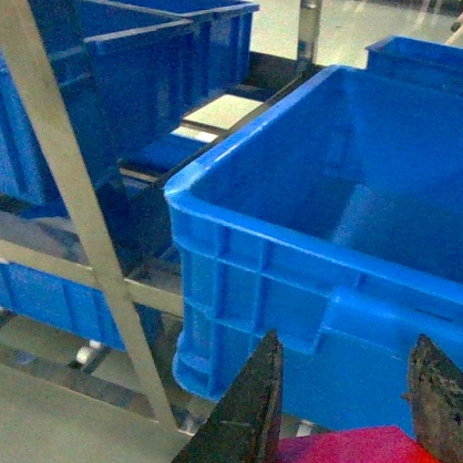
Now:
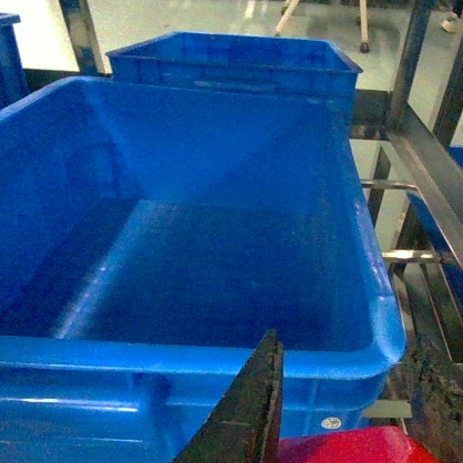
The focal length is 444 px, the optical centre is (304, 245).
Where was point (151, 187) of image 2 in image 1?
[371, 175]
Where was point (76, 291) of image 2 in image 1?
hidden
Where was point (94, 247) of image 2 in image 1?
[325, 219]
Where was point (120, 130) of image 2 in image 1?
[363, 117]
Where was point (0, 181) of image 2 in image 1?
[295, 144]
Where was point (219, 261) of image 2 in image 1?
[438, 257]
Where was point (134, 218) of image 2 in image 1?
[355, 200]
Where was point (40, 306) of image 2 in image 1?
hidden
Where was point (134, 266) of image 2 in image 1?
[361, 243]
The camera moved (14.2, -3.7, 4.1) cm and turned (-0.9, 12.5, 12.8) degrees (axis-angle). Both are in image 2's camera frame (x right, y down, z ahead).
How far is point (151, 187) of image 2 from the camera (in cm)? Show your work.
Same point in image 1: (371, 175)
Lens distortion: small
With the camera's turn undone = (371, 175) rotated by (0.9, -12.5, -12.8) degrees = (257, 166)
Disparity in x = 257 - 151 = 106 px
Pixels from centre = 257 - 304 = -47 px
Depth = (focal length * move right - pixels from centre * move ahead) / disparity = (444 * 14.2 - (-47) * 4.1) / 106 = (6304.8 - (-192.7)) / 106 = 6497.5 / 106 = 61.3 cm
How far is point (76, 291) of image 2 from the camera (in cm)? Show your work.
Same point in image 1: hidden, so can't triangulate
Depth by eye ≈ 46.2 cm
